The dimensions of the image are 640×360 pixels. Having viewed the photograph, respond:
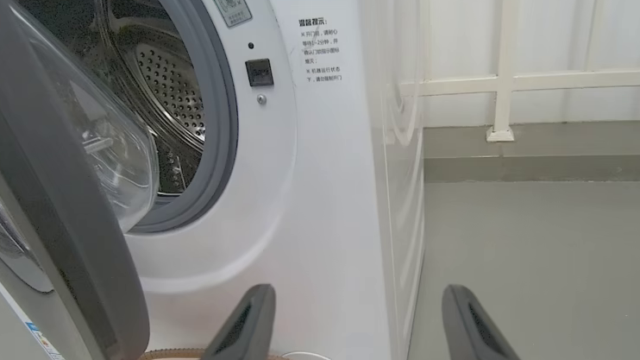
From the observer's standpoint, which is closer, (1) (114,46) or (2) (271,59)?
(2) (271,59)

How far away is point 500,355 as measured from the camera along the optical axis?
0.252ft

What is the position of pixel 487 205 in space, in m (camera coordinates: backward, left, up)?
(-1.097, -0.439, -0.065)

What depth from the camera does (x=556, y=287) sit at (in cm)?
76.1

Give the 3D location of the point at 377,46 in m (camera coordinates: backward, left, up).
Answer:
(-0.395, -0.050, 0.114)

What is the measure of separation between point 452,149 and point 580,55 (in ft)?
1.420

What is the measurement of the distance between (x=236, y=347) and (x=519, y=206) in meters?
1.116

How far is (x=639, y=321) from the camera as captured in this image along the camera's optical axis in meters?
0.649

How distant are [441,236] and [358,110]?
697 mm

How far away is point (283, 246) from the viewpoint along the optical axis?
1.498 ft

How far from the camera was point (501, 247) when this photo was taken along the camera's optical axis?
0.915 meters

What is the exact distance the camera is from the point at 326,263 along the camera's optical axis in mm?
452

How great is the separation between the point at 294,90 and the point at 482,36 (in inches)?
41.73

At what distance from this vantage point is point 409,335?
0.647 metres

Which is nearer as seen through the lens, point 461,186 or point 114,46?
point 114,46

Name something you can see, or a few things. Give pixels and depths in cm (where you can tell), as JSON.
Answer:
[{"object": "washing machine", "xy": [329, 221], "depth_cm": 42.7}, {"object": "bare steel drum", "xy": [157, 72], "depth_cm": 86.8}, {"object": "white railing", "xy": [613, 78], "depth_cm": 114.3}, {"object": "door", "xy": [18, 178]}]

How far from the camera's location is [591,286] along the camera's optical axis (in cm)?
75.0

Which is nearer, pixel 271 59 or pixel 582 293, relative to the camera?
pixel 271 59
